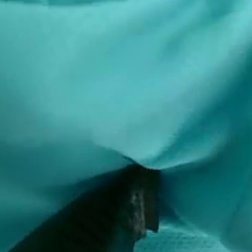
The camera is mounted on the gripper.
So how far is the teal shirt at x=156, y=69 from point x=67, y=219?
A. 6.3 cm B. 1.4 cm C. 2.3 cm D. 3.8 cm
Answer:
D
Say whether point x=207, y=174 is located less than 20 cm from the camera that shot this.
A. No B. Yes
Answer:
B
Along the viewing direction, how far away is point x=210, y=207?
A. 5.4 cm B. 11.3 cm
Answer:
B
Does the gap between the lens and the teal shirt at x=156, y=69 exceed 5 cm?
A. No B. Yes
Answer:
B
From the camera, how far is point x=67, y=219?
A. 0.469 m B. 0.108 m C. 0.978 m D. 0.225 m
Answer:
B
